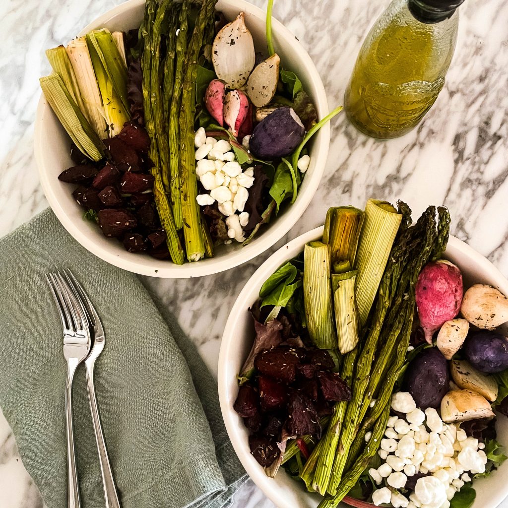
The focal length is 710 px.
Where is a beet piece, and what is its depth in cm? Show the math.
Location: (302, 416)
Endpoints: (294, 391), (308, 433)
Size in the image = sqrt((308 - 294)^2 + (433 - 391)^2) = 44 px
Actual size ≈ 3.0 cm
Distance = focal length * actual size / size in the image = 710 * 3.0 / 44 = 48.4 cm
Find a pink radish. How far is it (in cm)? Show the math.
Location: (438, 295)
Endpoints: (428, 343), (445, 260)
Size in the image = sqrt((445 - 428)^2 + (343 - 260)^2) = 85 px
Actual size ≈ 6.0 cm
Distance = focal length * actual size / size in the image = 710 * 6.0 / 85 = 50.1 cm
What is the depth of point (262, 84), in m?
0.523
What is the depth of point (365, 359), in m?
0.513
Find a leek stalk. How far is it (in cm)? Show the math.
Location: (374, 252)
Endpoints: (361, 325), (384, 201)
Size in the image = sqrt((384 - 361)^2 + (325 - 201)^2) = 126 px
Actual size ≈ 9.1 cm
Distance = focal length * actual size / size in the image = 710 * 9.1 / 126 = 51.3 cm
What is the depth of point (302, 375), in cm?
50.1
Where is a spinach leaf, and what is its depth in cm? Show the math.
Location: (281, 184)
Endpoints: (277, 212), (285, 162)
Size in the image = sqrt((285 - 277)^2 + (212 - 162)^2) = 51 px
Actual size ≈ 3.6 cm
Distance = focal length * actual size / size in the image = 710 * 3.6 / 51 = 50.1 cm
